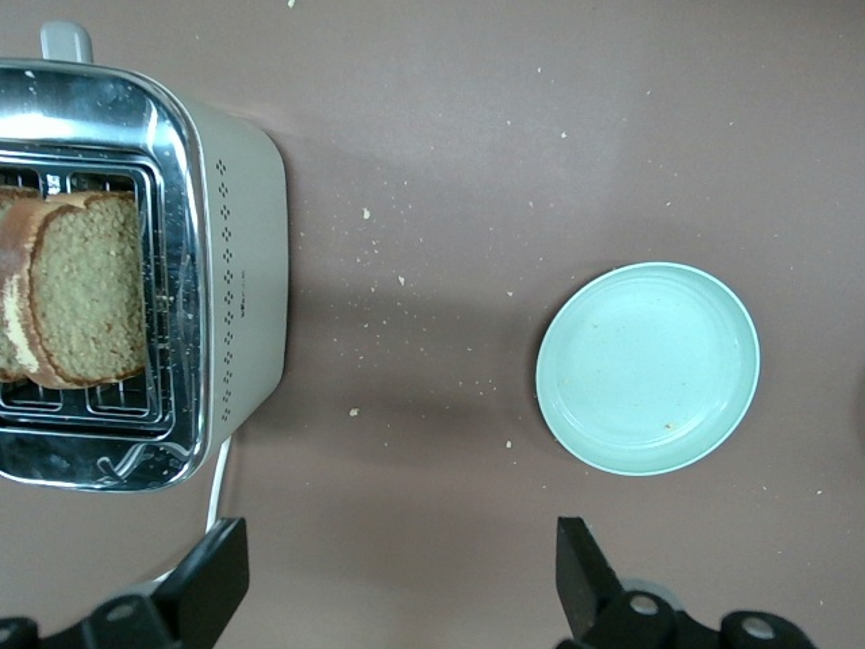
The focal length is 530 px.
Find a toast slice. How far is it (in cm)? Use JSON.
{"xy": [70, 246], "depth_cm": 26.1}
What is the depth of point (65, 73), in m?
0.267
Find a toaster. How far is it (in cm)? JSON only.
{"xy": [85, 125], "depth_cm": 27.0}
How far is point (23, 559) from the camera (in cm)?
54.0
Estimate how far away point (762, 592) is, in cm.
53.7
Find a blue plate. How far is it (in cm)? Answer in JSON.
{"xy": [650, 354], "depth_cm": 47.8}
